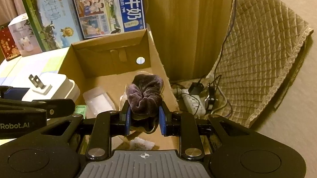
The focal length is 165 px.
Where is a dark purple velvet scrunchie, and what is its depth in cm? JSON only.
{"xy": [146, 95], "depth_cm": 13.3}
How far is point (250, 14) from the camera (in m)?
0.545
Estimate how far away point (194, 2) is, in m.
0.717
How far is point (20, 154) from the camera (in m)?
0.043
